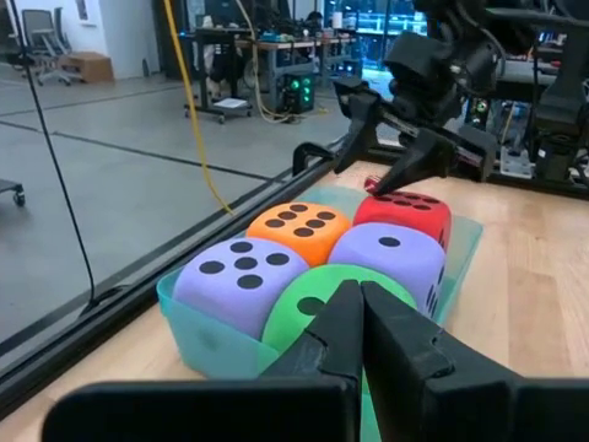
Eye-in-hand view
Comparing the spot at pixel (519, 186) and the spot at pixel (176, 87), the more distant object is the spot at pixel (176, 87).
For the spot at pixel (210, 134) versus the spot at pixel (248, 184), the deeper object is the spot at pixel (210, 134).
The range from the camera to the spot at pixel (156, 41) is 6.21 m.
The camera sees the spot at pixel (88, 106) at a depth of 4.87 m.
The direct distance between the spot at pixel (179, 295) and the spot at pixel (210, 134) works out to 3.89 m.
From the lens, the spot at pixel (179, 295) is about 0.27 m away.
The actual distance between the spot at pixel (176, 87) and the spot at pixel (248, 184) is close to 3.71 m.
